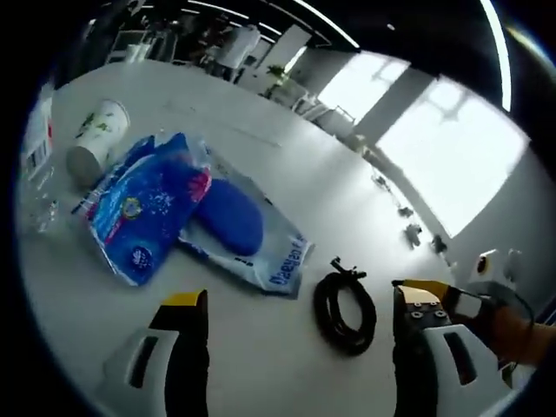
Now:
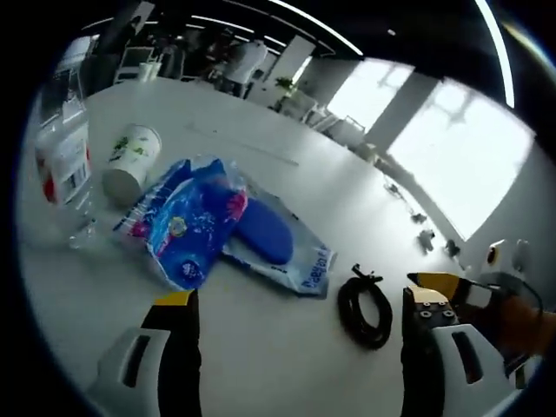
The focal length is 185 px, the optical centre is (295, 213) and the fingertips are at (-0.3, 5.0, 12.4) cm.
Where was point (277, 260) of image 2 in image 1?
[243, 250]
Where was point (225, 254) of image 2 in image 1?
[181, 241]
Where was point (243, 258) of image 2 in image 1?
[202, 247]
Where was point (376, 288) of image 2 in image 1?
[359, 286]
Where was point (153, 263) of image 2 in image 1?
[98, 248]
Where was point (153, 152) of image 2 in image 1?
[118, 128]
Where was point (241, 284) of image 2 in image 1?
[199, 277]
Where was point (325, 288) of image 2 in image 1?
[296, 286]
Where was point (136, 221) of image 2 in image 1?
[94, 203]
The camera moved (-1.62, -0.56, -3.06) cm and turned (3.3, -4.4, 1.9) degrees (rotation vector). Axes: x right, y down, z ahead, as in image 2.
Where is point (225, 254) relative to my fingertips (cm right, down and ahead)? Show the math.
Match in image 1: (181, 241)
Lens distortion: too large to triangulate
Estimated depth: about 17.4 cm
Right of the camera: about -7.1 cm
Down from the camera: about 4.1 cm
Offset = (right, down, depth) - fingertips = (-7.1, 4.1, 17.4) - (-0.3, 5.0, 12.4) = (-6.8, -0.9, 5.0) cm
Would the fingertips close on that exact spot? no
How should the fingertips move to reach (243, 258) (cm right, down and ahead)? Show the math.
Match in image 1: (202, 247)
Lens distortion: too large to triangulate
Estimated depth: about 18.5 cm
Right of the camera: about -5.5 cm
Down from the camera: about 4.7 cm
Offset = (right, down, depth) - fingertips = (-5.5, 4.7, 18.5) - (-0.3, 5.0, 12.4) = (-5.2, -0.3, 6.1) cm
Would the fingertips close on that exact spot? no
